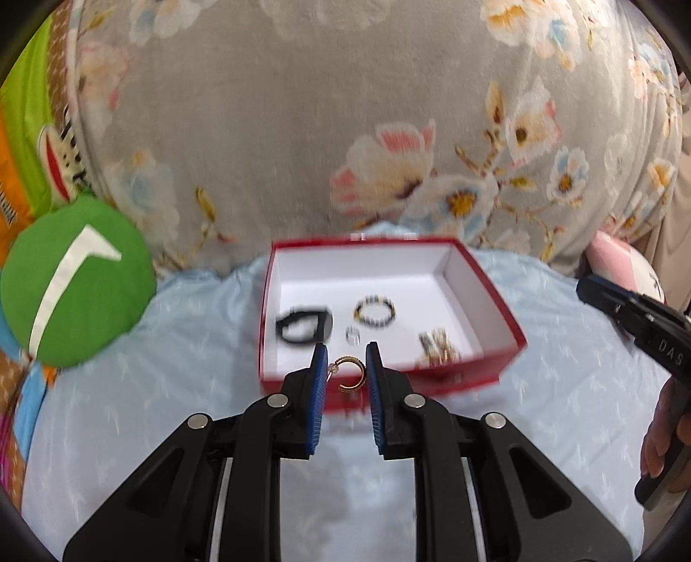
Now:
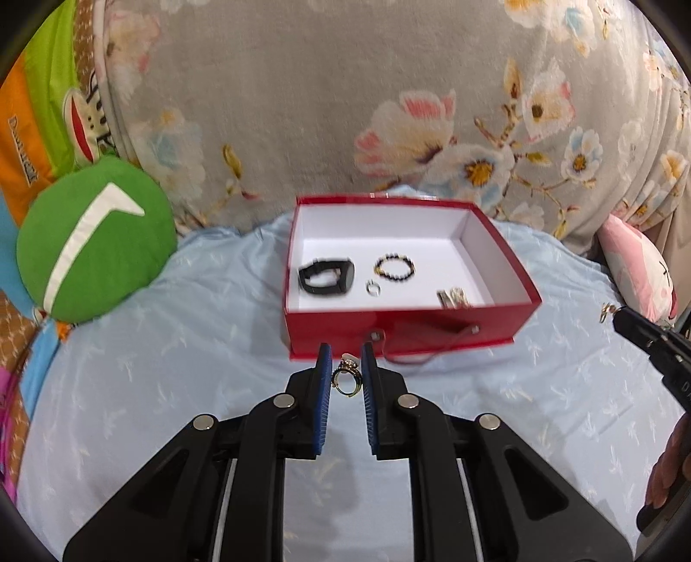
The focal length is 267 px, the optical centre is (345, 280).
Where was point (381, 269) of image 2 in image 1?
[361, 314]
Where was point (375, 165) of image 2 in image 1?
[352, 203]
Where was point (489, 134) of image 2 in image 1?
[471, 163]
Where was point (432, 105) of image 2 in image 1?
[410, 137]
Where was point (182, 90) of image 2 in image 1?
[152, 129]
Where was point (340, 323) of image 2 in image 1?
hidden
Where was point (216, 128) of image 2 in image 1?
[187, 170]
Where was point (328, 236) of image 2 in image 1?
[306, 280]
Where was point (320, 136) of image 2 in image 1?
[294, 176]
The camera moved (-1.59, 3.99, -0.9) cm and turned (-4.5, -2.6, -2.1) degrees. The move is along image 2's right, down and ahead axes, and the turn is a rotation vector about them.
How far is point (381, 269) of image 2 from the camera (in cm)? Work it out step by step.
In image 1: (361, 314)
Lens distortion: small
Corrected for the turn = (361, 314) rotated by (4.5, 2.6, 2.1) degrees = (372, 294)
Shift in y = 294 - 269 = 25 px
Pixels from centre = 294 - 280 = 14 px
Depth = (focal length * move down - pixels from centre * move ahead) / shift = (267 * 3.99 - 14 * (-0.9)) / 25 = (1065.33 - (-12.6)) / 25 = 1077.93 / 25 = 43.1 cm
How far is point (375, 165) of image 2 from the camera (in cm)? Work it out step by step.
In image 1: (352, 203)
Lens distortion: too large to triangulate
Depth: about 44.7 cm
